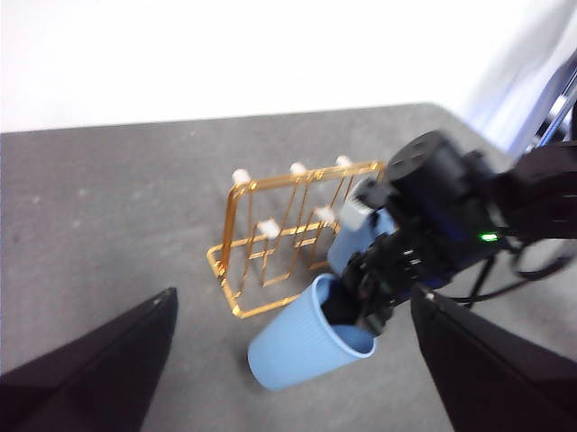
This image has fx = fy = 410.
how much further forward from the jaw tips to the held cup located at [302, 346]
18.9 cm.
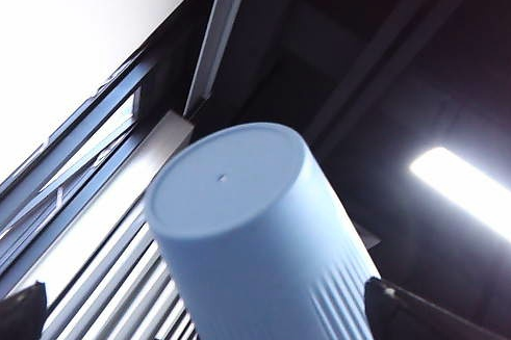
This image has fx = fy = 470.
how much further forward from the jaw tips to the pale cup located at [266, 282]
3.1 cm.
